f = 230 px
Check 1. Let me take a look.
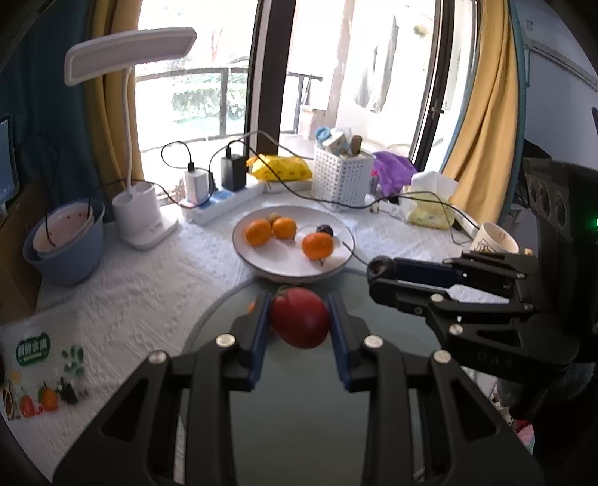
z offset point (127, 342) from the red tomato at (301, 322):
3.4 inches.
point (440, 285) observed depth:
5.8 inches.
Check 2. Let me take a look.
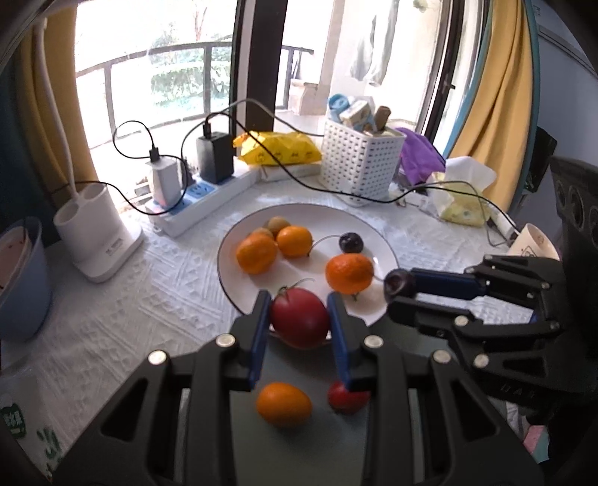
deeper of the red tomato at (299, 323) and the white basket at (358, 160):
The white basket.
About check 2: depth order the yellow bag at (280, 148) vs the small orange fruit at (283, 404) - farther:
The yellow bag.
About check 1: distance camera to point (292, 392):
7.2 inches.
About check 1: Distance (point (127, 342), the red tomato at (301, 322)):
8.8 inches.
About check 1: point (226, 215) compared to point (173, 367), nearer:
Point (173, 367).
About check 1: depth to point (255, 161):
19.3 inches.
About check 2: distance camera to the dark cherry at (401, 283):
5.2 inches.
